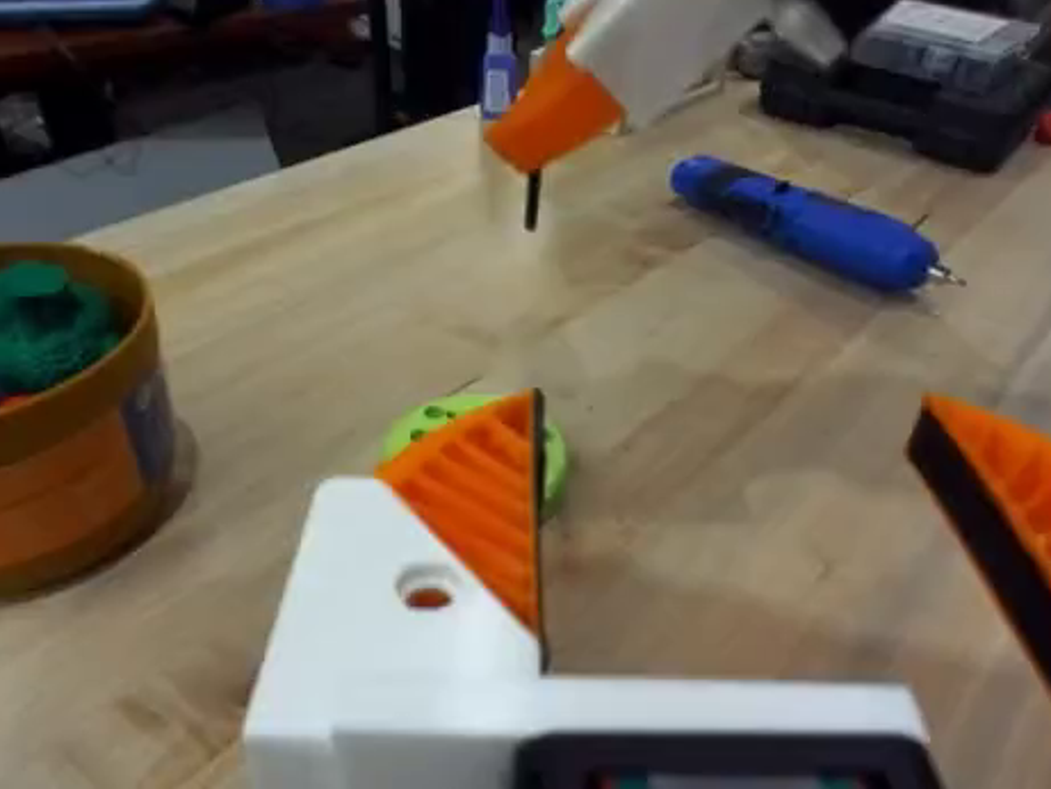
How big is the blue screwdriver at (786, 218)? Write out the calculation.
Real size ≈ 22.3 cm
Edges: (670, 177), (962, 281)
Apparent size = √((962 − 670)² + (281 − 177)²) = 310 px
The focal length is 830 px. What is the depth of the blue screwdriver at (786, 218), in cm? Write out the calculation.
Depth = focal length × real size ÷ apparent size = 830 × 22.3 ÷ 310 = 59.7 cm
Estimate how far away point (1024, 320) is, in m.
0.549
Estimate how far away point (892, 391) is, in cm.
48.2
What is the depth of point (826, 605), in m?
0.360
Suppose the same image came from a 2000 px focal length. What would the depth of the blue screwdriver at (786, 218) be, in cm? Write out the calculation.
Depth = focal length × real size ÷ apparent size = 2000 × 22.3 ÷ 310 = 143.9 cm
